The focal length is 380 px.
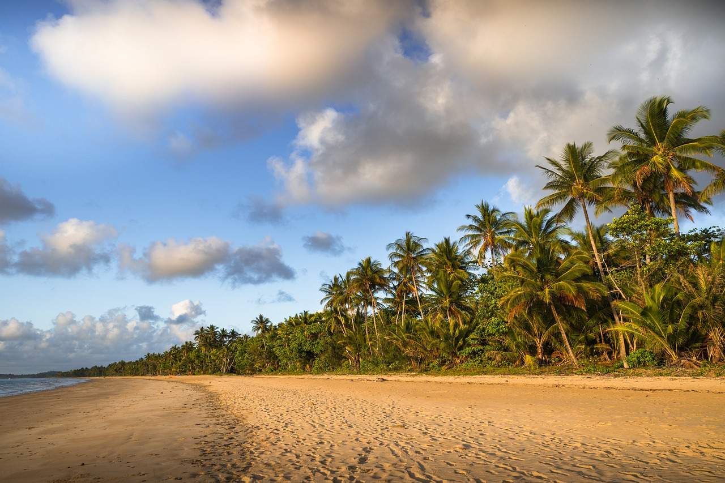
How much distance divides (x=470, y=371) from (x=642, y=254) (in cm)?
1166

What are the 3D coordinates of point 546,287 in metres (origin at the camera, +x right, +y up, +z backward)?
(9.72, -2.45, -20.09)

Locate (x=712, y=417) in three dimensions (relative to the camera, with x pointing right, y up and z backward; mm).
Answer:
(7143, -3580, -7773)

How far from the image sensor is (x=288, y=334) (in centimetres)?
5400

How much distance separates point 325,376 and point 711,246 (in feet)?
96.3

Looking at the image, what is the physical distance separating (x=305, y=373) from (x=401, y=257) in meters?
20.3

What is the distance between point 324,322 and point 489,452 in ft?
148

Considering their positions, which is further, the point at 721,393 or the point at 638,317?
the point at 638,317

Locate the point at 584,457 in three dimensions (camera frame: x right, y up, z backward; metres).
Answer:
(3.14, -3.06, -5.39)

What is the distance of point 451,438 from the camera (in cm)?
694

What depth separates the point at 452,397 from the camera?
13688 mm

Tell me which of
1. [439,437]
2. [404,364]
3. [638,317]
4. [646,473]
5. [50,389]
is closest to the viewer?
[646,473]

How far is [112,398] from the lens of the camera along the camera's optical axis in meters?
21.5

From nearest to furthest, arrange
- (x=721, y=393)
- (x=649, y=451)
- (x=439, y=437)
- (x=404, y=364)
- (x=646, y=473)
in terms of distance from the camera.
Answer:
(x=646, y=473) < (x=649, y=451) < (x=439, y=437) < (x=721, y=393) < (x=404, y=364)

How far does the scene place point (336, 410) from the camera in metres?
11.3

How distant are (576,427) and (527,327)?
54.9 ft

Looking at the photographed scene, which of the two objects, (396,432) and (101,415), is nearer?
(396,432)

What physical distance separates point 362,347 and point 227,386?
14.1 metres

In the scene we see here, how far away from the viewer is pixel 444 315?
30.1 meters

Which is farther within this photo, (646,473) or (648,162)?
(648,162)

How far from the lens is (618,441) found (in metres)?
6.25

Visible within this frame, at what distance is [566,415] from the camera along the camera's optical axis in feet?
29.0

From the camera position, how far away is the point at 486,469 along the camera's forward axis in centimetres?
501
